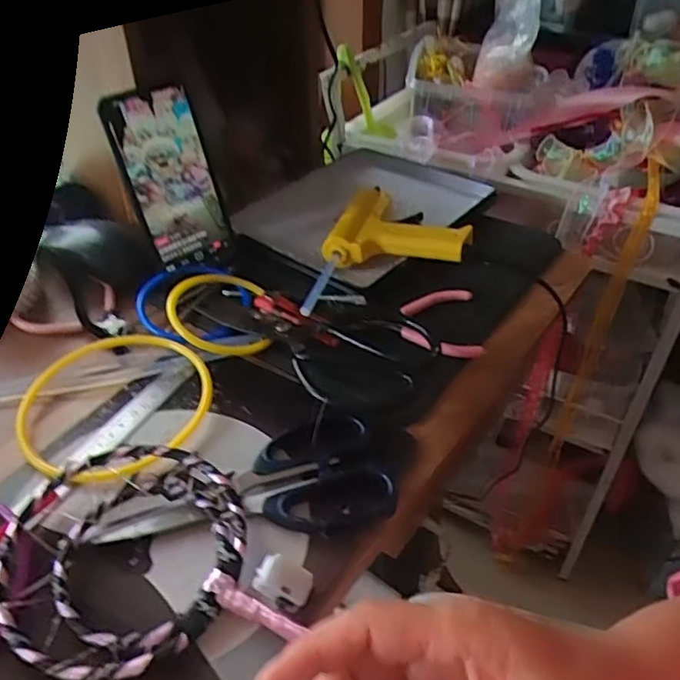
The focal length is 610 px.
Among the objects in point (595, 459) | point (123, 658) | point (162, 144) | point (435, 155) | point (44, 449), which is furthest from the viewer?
point (595, 459)

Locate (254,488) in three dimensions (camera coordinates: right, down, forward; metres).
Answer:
(-0.052, 0.089, 0.365)

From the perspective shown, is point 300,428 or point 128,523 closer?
point 128,523

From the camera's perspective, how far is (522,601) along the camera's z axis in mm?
1076

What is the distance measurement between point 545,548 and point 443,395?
2.494 ft

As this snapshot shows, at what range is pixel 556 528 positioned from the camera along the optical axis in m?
1.04

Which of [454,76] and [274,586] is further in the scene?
[454,76]

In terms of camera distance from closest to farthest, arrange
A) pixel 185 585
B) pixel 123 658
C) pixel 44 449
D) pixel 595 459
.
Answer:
pixel 123 658 < pixel 185 585 < pixel 44 449 < pixel 595 459

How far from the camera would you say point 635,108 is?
70.0 cm

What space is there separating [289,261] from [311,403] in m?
0.17

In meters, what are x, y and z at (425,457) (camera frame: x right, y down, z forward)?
(0.055, 0.076, 0.394)

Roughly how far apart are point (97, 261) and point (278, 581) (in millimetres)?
334

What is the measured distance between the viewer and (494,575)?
3.592ft

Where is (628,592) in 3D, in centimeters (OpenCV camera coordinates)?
(48.7, 42.6, 102.4)

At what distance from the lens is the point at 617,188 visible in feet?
2.18

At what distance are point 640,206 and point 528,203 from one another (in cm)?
12.2

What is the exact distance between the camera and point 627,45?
2.373 ft

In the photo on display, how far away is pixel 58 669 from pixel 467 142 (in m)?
0.71

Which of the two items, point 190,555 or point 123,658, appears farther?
point 190,555

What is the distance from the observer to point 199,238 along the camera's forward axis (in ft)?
1.74

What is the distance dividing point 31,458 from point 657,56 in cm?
79.6

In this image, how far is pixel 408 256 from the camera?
1.730ft

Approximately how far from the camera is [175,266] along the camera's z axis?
523 millimetres
